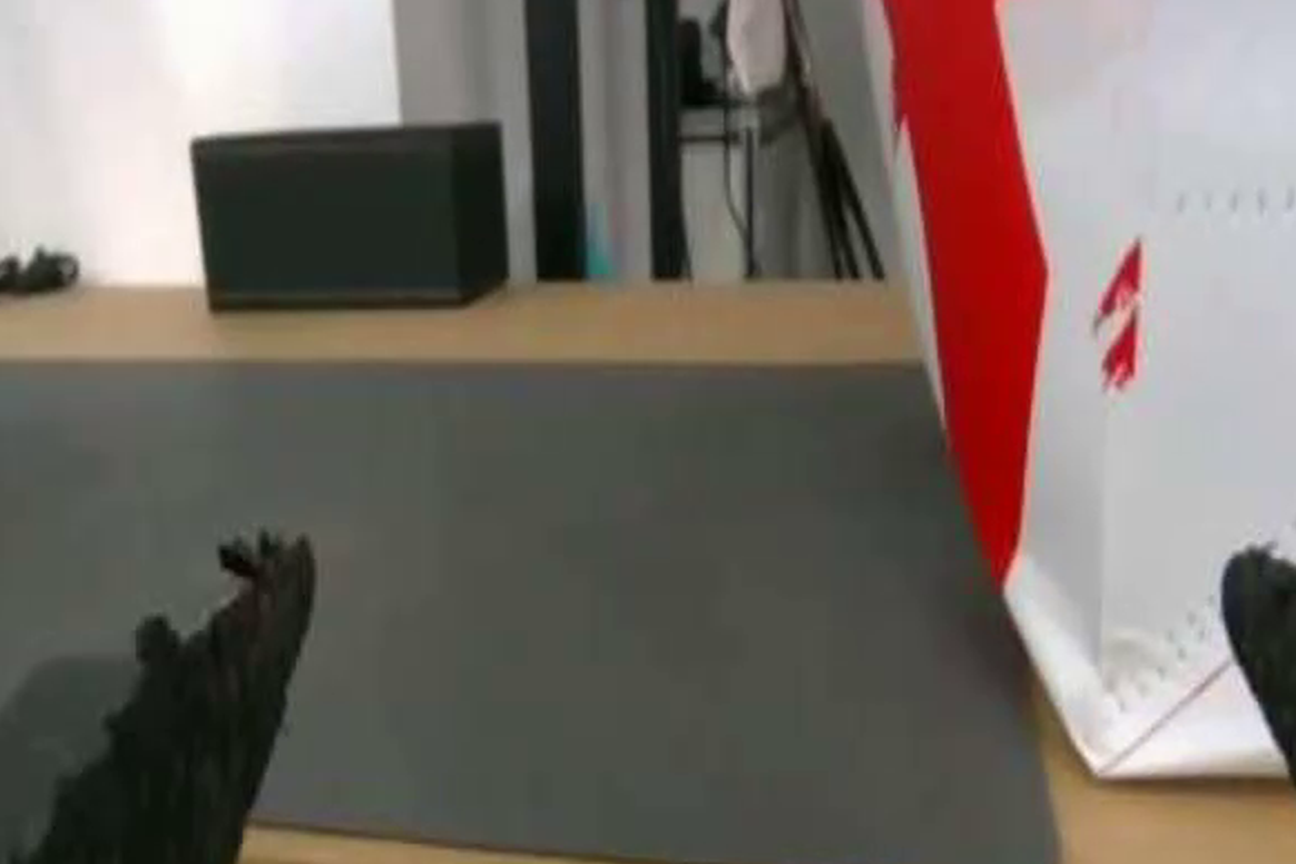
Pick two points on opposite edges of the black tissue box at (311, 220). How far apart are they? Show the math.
True span ≈ 22.2 cm
Opposite edges: (202, 226), (504, 211)
Span in the image = √((504 − 202)² + (226 − 211)²) = 302 px
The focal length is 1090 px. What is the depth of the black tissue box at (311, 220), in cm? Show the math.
Depth = focal length × true span ÷ span in the image = 1090 × 22.2 ÷ 302 = 80.1 cm
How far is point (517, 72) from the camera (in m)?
1.121
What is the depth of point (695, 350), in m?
0.630
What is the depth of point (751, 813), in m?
0.230
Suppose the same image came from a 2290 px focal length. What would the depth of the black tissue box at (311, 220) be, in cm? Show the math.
Depth = focal length × true span ÷ span in the image = 2290 × 22.2 ÷ 302 = 168.3 cm
